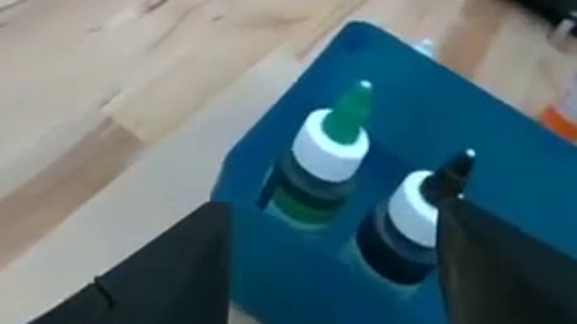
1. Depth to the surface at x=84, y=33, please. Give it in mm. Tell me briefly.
398 mm, roughly.
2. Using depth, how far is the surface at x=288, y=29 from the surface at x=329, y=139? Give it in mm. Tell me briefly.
Close to 251 mm.
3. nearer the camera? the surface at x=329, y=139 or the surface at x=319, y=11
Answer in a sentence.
The surface at x=329, y=139 sits closer.
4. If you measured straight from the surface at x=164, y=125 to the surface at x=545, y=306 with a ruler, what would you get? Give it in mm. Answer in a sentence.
I'd say 317 mm.
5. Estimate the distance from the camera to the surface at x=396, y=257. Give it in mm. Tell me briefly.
257 mm.
